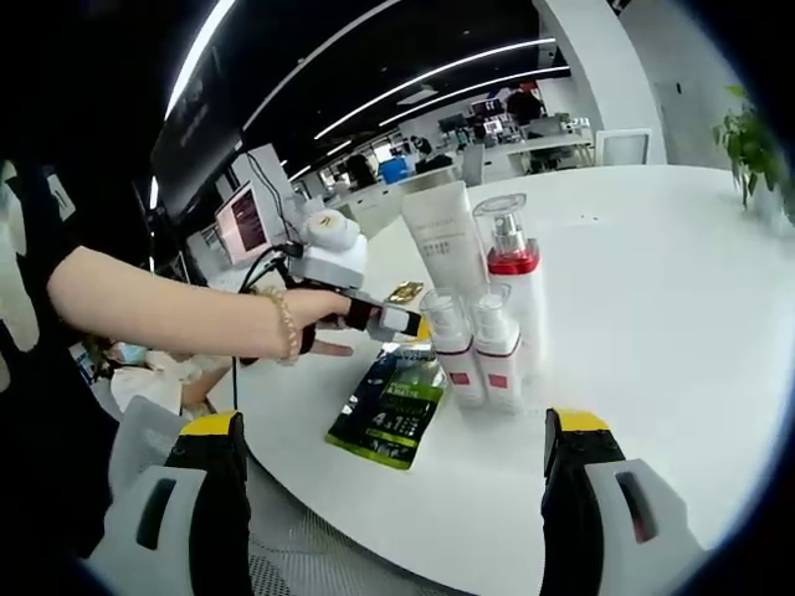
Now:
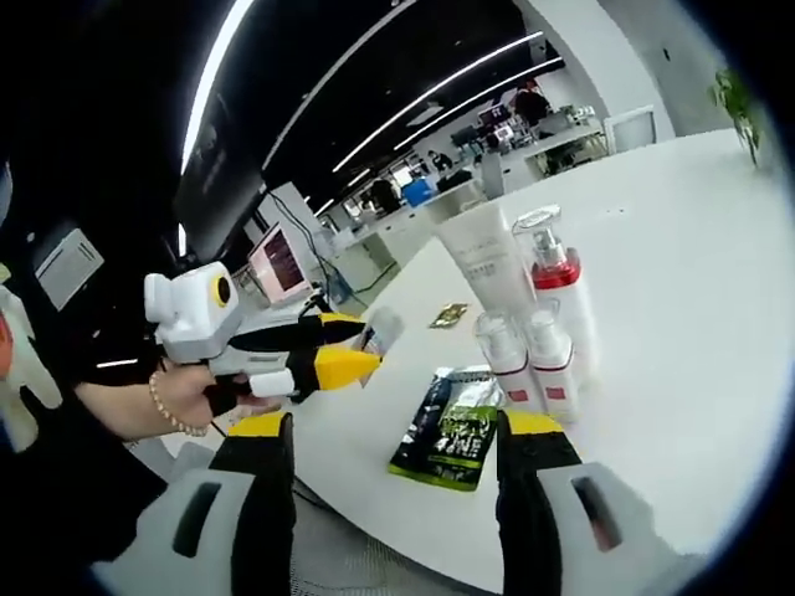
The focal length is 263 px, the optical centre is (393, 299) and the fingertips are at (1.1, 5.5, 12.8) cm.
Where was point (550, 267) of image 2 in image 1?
[508, 254]
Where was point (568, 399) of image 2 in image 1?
[510, 388]
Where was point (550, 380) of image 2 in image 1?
[494, 367]
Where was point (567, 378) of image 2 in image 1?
[511, 366]
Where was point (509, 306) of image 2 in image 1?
[459, 285]
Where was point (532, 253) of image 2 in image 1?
[490, 238]
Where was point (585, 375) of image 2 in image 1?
[531, 367]
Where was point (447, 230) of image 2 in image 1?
[408, 204]
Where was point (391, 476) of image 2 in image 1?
[328, 445]
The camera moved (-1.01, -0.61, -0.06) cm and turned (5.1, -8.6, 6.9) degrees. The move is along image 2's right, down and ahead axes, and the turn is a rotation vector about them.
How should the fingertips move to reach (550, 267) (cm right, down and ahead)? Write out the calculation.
In image 1: (508, 254)
Lens distortion: too large to triangulate
Estimated depth ≈ 16.2 cm
Right of the camera ≈ 11.2 cm
Down from the camera ≈ -2.2 cm
Offset = (right, down, depth) - fingertips = (11.2, -2.2, 16.2) - (1.1, 5.5, 12.8) = (10.1, -7.7, 3.4) cm
Would the fingertips close on that exact spot? no
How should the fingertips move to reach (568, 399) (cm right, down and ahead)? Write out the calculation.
In image 1: (510, 388)
Lens distortion: too large to triangulate
Estimated depth ≈ 15.8 cm
Right of the camera ≈ 13.4 cm
Down from the camera ≈ 7.7 cm
Offset = (right, down, depth) - fingertips = (13.4, 7.7, 15.8) - (1.1, 5.5, 12.8) = (12.3, 2.2, 3.0) cm
Would the fingertips close on that exact spot? no
